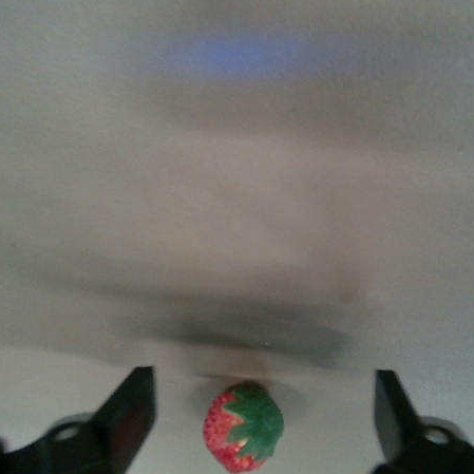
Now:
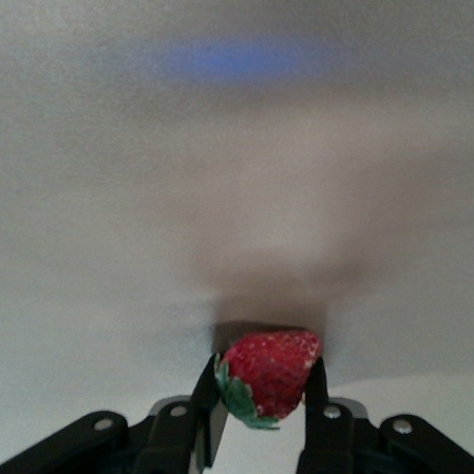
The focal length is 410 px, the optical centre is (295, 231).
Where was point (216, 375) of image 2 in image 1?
on the gripper
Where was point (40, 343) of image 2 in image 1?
out of view
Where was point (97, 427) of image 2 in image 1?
on the gripper
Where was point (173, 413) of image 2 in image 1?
on the gripper
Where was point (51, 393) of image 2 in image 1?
out of view
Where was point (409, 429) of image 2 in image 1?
on the gripper
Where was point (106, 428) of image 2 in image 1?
on the gripper
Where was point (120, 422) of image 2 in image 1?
on the gripper
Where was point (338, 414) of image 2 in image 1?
on the gripper
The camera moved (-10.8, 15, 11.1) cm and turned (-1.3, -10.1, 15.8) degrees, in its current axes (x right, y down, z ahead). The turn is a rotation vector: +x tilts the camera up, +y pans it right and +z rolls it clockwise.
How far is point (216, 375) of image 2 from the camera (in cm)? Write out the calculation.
Match in image 1: it moves with the camera, so can't triangulate
Depth by eye ≈ 13.6 cm
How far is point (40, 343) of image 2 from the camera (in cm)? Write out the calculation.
Match in image 1: out of view, so can't triangulate
Depth by eye ≈ 15.0 cm
